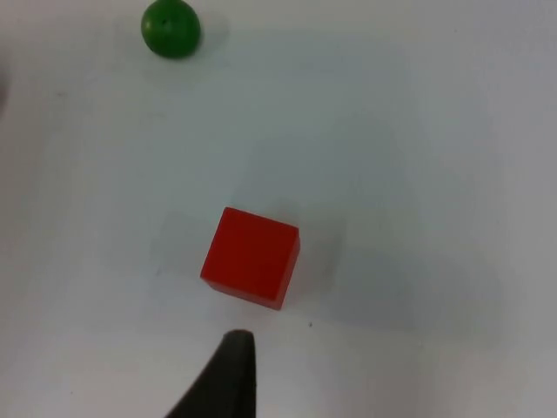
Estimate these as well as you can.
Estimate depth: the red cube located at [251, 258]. Roughly 32.5 cm
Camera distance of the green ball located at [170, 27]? Roughly 40.5 cm
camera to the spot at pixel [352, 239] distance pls Roughly 37.7 cm
